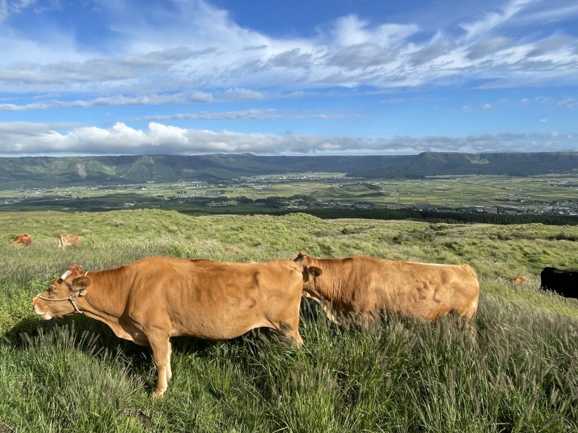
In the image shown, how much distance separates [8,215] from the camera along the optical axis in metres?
55.5

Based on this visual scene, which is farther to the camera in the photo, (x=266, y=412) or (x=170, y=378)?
(x=170, y=378)

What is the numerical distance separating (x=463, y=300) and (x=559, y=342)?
1514 millimetres

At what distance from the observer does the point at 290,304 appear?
4.77m

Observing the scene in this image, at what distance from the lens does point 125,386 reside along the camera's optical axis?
4109mm

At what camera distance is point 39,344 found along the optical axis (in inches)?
199

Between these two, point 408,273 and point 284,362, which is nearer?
point 284,362

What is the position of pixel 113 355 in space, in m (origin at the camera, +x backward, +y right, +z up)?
(-5.10, -2.45, -1.94)

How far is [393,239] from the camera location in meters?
32.3

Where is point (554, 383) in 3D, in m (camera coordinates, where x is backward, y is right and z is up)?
(-3.55, 2.58, -1.63)

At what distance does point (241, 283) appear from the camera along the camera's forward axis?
465cm

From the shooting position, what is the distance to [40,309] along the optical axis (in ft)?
15.5

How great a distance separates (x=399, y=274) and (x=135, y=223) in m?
29.9

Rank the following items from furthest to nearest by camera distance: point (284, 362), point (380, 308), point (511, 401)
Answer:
1. point (380, 308)
2. point (284, 362)
3. point (511, 401)

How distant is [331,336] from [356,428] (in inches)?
56.2

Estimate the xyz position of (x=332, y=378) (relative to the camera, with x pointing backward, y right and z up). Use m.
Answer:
(-3.98, 0.47, -1.77)

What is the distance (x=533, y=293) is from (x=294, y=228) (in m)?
26.6

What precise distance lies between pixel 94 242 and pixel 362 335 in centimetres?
1646

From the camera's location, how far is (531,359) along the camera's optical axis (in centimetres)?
391

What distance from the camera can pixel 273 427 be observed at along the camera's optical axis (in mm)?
3525

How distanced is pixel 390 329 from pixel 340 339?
0.64 m

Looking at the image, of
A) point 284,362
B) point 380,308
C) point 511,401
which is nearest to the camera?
point 511,401

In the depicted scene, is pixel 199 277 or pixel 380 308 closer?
pixel 199 277
